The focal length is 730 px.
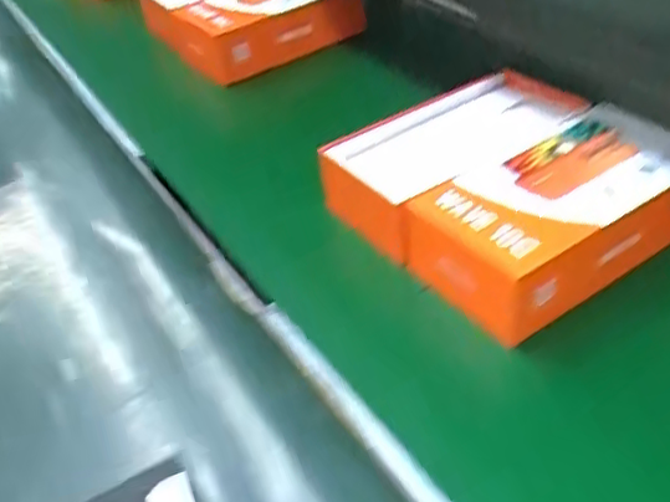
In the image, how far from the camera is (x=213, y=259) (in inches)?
20.72

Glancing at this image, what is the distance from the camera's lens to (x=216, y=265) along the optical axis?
52.2 cm

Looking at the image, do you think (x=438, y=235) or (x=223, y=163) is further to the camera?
(x=223, y=163)

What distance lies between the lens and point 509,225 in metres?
0.44

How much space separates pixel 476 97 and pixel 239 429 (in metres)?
0.34

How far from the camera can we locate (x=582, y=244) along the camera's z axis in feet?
1.41

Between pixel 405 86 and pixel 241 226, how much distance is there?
16.98 inches

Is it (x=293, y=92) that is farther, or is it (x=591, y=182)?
(x=293, y=92)

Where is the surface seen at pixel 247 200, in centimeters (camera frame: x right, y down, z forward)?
(-14.5, -8.4, 122.2)

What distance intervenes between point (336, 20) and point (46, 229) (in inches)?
16.04

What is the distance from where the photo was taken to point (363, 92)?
1.00 metres

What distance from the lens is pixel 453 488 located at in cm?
62.6

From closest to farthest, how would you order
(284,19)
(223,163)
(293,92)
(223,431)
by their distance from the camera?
(223,431) → (284,19) → (293,92) → (223,163)

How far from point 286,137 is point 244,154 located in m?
0.07

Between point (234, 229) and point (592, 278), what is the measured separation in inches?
36.46

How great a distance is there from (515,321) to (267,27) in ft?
1.53

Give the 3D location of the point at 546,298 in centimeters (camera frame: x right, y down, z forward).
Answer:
(12.5, 2.8, 43.5)

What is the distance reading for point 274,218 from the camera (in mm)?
1273

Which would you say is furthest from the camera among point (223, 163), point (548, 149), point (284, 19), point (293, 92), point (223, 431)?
point (223, 163)

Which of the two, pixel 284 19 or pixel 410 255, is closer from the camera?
pixel 410 255

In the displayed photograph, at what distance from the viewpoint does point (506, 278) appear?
1.361 ft

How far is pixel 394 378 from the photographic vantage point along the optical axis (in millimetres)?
548

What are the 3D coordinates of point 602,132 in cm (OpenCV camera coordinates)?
(18.7, -8.3, 51.4)
